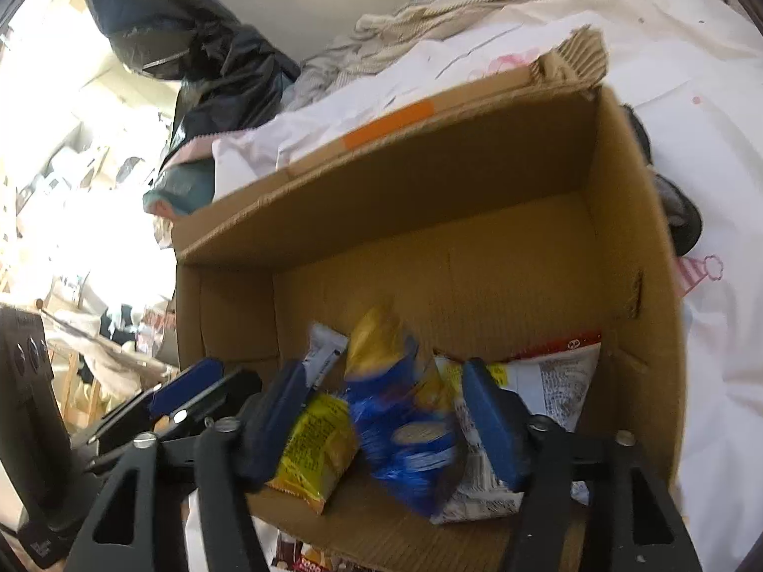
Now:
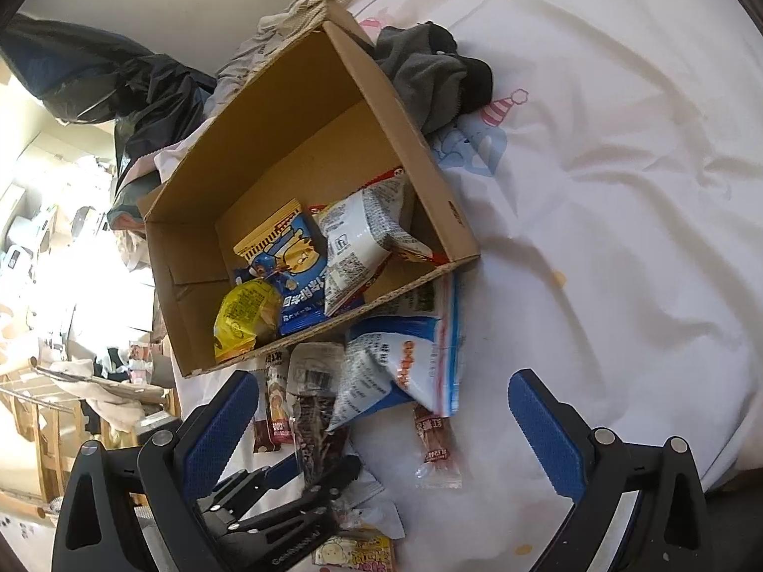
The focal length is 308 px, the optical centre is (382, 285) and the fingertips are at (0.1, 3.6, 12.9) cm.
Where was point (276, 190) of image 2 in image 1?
[381, 279]
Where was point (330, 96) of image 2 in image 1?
[513, 183]
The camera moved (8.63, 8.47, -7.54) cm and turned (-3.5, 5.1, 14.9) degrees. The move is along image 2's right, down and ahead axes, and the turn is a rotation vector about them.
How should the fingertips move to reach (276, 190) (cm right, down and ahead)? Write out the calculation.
Match in image 1: (381, 279)
Lens distortion: too large to triangulate
Depth ≈ 29.6 cm
Right of the camera ≈ -11.0 cm
Down from the camera ≈ -9.9 cm
From the fingertips = (right, down, depth) − fingertips = (-11.0, -9.9, 29.6) − (0.1, 3.6, 12.9) = (-11.1, -13.5, 16.7) cm
Between the fingers? no
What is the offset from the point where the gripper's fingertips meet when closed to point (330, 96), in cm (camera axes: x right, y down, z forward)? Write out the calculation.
Match in image 1: (513, 183)
Lens distortion: too large to triangulate
Depth ≈ 22.4 cm
Right of the camera ≈ -4.5 cm
Down from the camera ≈ -16.2 cm
From the fingertips = (right, down, depth) − fingertips = (-4.5, -16.2, 22.4) − (0.1, 3.6, 12.9) = (-4.6, -19.8, 9.5) cm
Between the fingers? no
